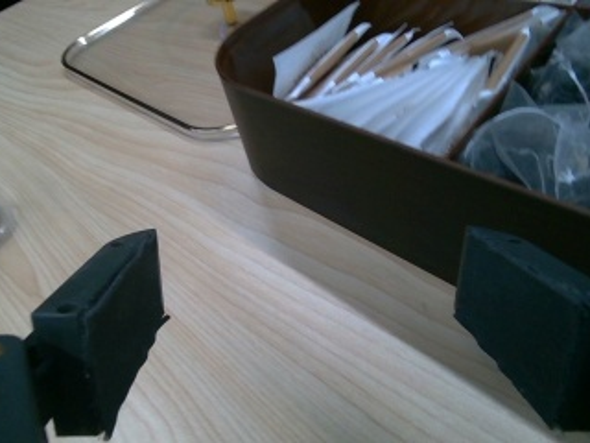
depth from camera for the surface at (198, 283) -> Approx. 18.6 cm.
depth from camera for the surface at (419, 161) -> Approx. 13.2 cm.
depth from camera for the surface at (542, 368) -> Approx. 7.3 cm.
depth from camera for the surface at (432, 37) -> Approx. 21.1 cm.
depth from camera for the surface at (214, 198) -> Approx. 21.9 cm.
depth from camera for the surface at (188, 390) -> Approx. 15.5 cm.
